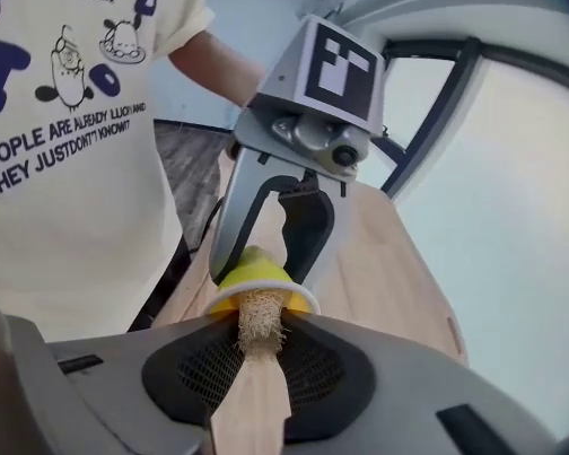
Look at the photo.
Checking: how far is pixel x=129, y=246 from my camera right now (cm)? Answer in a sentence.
Seen from the camera, pixel x=129, y=246 lies at a depth of 13.9 cm.
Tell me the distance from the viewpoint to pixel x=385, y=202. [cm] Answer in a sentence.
Pixel x=385, y=202 appears at a camera distance of 69.8 cm.
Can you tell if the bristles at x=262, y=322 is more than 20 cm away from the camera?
no
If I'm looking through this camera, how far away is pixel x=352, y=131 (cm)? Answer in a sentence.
In this image, the depth of pixel x=352, y=131 is roughly 10.1 cm.
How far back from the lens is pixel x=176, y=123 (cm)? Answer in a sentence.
The distance between the lens and pixel x=176, y=123 is 209.4 cm.
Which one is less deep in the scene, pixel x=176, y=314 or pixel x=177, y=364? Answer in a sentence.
In this photo, of pixel x=176, y=314 and pixel x=177, y=364, the one closer to the camera is pixel x=177, y=364.
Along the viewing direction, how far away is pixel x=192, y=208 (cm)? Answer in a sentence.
Pixel x=192, y=208 has a depth from the camera of 125.8 cm.
